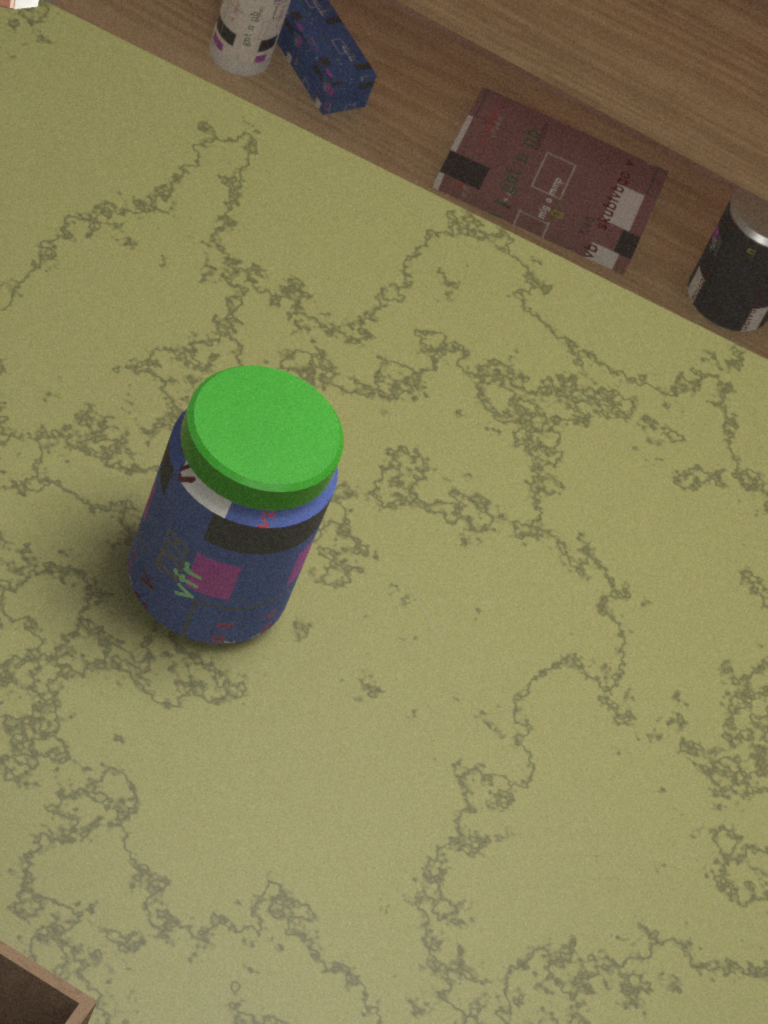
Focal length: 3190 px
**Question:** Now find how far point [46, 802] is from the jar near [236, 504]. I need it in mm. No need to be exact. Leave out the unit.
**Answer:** 127

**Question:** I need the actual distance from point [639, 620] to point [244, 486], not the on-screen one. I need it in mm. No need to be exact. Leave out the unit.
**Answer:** 212

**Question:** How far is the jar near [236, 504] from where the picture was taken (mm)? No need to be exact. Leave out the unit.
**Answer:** 1143

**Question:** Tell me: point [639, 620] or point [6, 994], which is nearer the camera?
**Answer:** point [6, 994]

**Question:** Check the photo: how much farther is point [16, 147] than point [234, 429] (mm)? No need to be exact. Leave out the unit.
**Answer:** 194

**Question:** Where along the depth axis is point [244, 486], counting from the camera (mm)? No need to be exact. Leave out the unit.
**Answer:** 1132

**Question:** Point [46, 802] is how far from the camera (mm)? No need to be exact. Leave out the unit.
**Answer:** 1145

